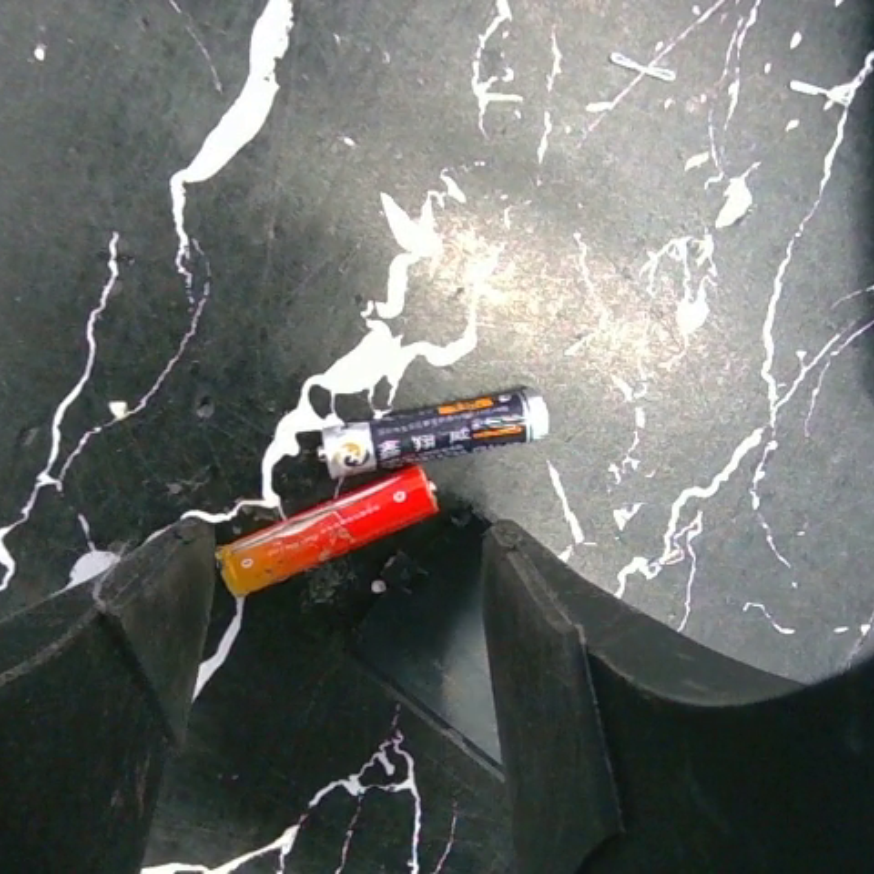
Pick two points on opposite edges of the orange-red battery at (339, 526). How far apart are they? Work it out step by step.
Actual size ≈ 4.3 cm
Edges: (223, 576), (434, 486)
Apparent size = √((434 - 223)² + (576 - 486)²) = 229 px
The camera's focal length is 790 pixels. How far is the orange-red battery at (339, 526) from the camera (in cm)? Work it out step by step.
Distance = focal length × actual size / apparent size = 790 × 4.3 / 229 = 14.8 cm
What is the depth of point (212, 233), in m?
0.145
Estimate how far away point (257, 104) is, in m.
0.141
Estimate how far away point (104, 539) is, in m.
0.154
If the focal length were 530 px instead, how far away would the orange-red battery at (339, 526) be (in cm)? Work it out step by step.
Distance = focal length × actual size / apparent size = 530 × 4.3 / 229 = 10.0 cm
